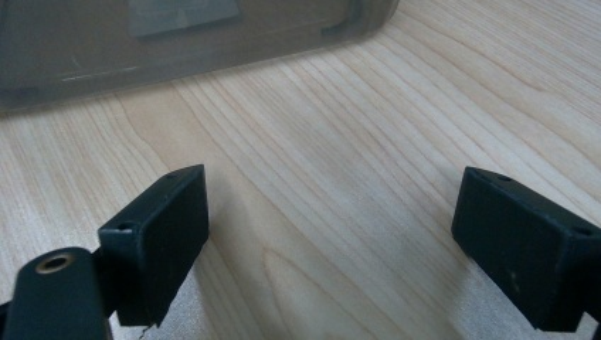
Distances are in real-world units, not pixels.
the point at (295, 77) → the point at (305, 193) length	54 mm
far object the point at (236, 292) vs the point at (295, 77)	the point at (295, 77)
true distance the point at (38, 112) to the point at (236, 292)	111 mm
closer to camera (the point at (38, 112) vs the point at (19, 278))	the point at (19, 278)
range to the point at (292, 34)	144 mm
